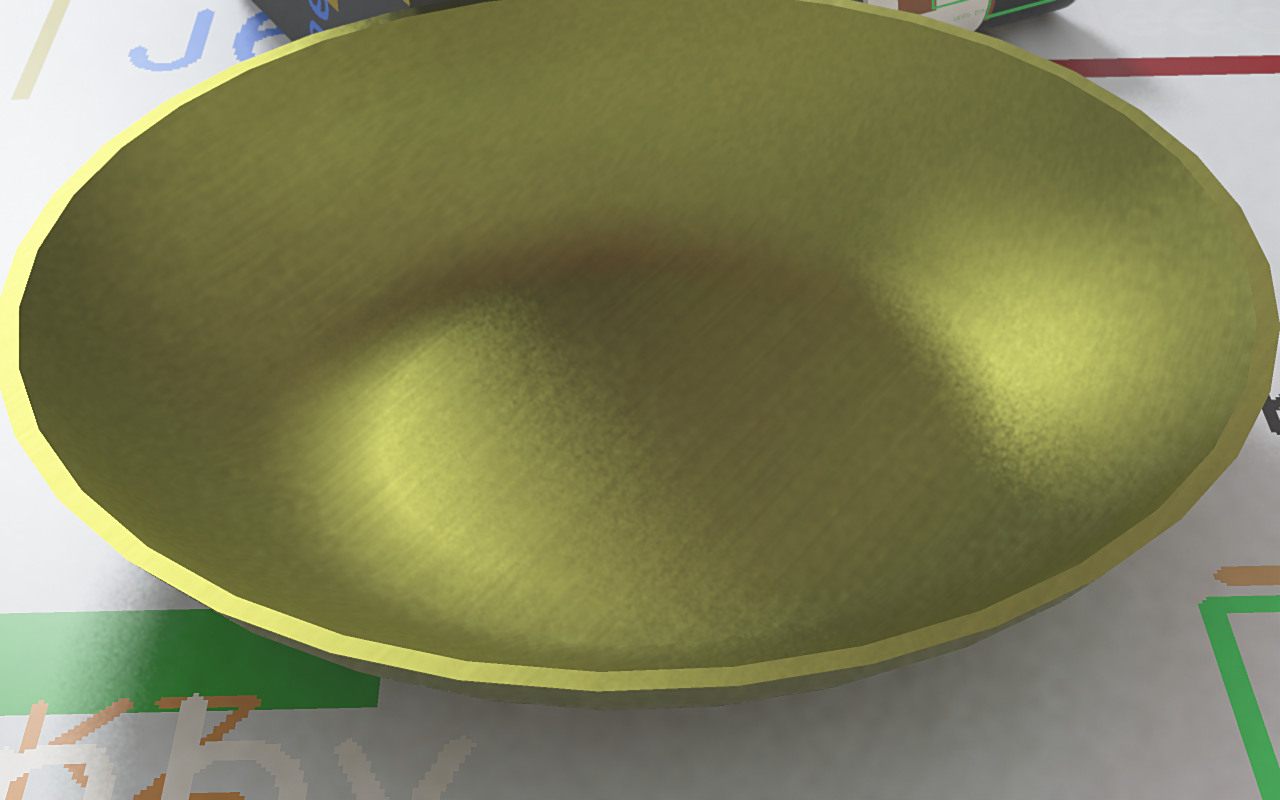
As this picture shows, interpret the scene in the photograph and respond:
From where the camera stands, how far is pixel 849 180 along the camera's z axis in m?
0.363

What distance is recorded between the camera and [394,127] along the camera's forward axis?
0.365m

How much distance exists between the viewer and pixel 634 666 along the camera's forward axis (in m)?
0.278

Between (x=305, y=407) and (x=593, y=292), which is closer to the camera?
(x=305, y=407)

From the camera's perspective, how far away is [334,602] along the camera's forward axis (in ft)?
0.935

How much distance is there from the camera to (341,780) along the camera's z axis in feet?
0.899

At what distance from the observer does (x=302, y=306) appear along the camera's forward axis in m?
0.343

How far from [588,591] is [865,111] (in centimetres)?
11.0

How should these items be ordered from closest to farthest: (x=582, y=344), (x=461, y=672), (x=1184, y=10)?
(x=461, y=672) < (x=582, y=344) < (x=1184, y=10)

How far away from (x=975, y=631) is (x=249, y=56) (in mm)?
233

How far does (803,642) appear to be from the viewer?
28.1 cm

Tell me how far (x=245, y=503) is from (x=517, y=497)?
3.7cm

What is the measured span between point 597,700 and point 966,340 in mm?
116

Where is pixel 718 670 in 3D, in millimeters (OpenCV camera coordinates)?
(8, 29, 241)

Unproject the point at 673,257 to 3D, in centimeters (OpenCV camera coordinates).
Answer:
(0.5, -2.3, 36.1)

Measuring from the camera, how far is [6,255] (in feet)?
1.221

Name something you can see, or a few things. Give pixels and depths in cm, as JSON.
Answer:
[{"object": "bowl", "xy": [636, 344], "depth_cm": 34.2}]

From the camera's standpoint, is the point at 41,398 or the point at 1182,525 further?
the point at 1182,525
